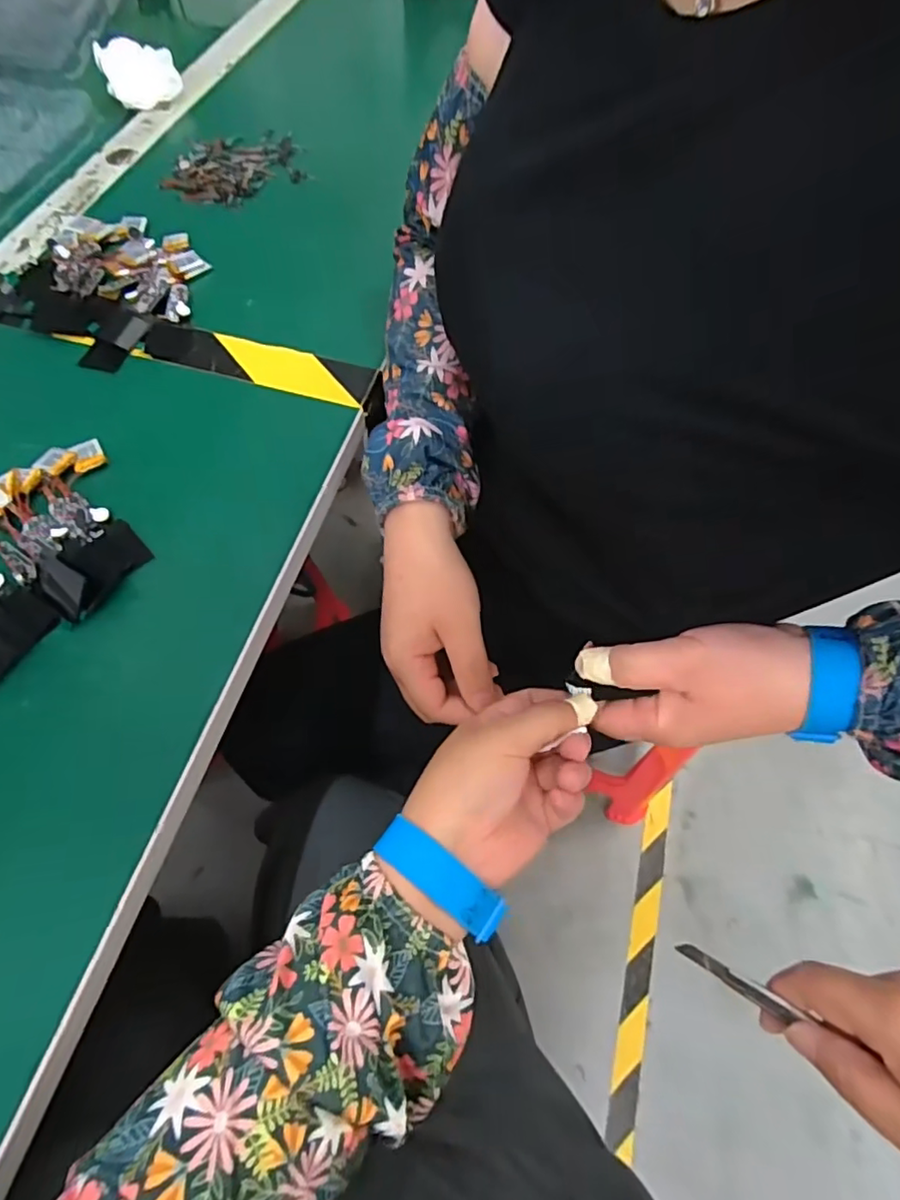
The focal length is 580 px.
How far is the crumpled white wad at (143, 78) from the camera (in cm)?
56.5
